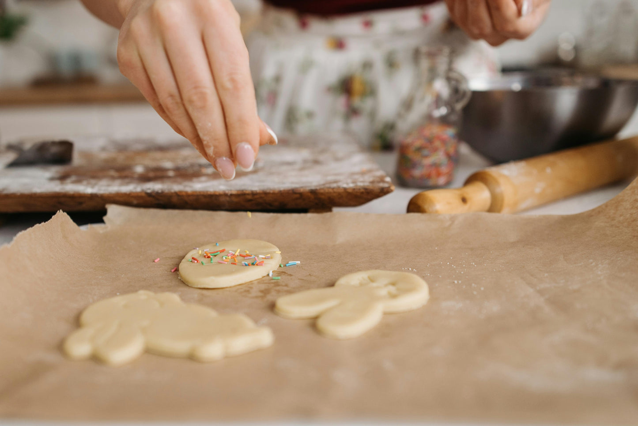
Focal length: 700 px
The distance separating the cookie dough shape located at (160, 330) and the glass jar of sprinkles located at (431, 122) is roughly 353 mm.
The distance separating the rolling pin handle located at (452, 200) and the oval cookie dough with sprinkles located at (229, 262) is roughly 177 mm.
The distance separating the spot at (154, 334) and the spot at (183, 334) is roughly 16 mm.
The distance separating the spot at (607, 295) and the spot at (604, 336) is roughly 42 mm.
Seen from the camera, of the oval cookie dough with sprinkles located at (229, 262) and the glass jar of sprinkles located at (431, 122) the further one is the glass jar of sprinkles.
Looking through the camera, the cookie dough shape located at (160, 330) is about 383 mm away.
